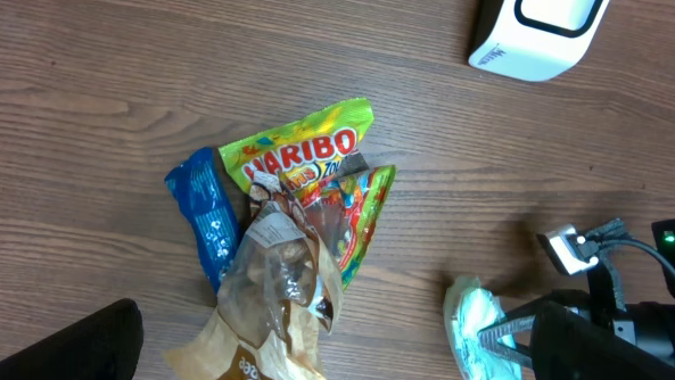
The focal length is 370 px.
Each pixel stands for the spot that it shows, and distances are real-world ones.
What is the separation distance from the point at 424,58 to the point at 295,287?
0.838 ft

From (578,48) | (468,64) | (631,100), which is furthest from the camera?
(631,100)

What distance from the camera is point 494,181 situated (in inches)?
15.22

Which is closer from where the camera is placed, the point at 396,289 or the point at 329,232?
the point at 329,232

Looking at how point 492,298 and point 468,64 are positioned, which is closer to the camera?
point 492,298

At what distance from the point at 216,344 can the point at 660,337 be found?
1.123 feet

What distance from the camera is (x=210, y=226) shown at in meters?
0.312

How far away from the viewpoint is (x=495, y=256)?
0.391 m

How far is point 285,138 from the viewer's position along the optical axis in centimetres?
32.6

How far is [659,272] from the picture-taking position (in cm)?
41.5

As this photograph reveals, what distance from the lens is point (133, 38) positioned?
1.105ft

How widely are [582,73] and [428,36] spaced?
0.173 m

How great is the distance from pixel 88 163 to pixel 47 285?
0.120m

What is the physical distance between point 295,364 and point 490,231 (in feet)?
0.796

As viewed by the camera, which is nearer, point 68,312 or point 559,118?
point 68,312

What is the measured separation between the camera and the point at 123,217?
1.125 ft

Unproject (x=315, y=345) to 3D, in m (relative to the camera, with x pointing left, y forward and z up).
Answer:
(0.017, 0.284, -0.120)

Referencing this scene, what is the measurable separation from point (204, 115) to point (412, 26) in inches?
8.73

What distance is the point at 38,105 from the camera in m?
0.329

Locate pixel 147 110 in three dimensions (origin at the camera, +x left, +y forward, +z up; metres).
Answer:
(0.177, 0.341, 0.074)

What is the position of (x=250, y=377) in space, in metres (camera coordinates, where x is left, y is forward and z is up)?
(0.065, 0.277, -0.142)

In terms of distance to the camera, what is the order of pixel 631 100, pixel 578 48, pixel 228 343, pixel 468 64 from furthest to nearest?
pixel 631 100
pixel 468 64
pixel 578 48
pixel 228 343

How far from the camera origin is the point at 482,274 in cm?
39.0
